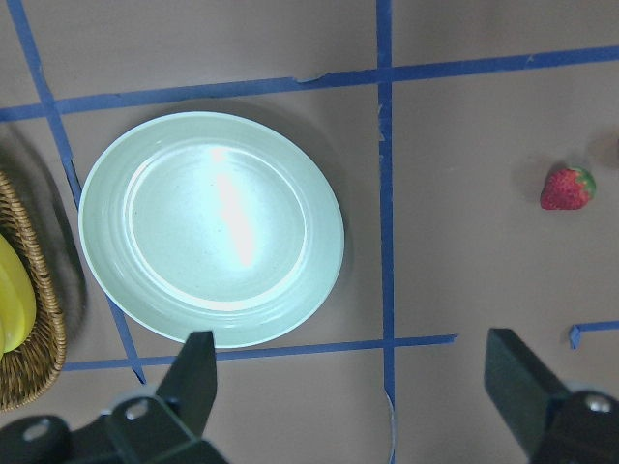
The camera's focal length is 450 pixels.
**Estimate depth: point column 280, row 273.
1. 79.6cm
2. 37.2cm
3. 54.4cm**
2

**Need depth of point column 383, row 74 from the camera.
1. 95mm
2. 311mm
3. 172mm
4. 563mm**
2

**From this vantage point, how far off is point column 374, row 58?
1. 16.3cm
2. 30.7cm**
2

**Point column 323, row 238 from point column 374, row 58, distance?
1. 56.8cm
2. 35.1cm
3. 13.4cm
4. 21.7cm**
3

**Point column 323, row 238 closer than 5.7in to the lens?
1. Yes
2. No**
2

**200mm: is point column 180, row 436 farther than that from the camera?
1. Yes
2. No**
2

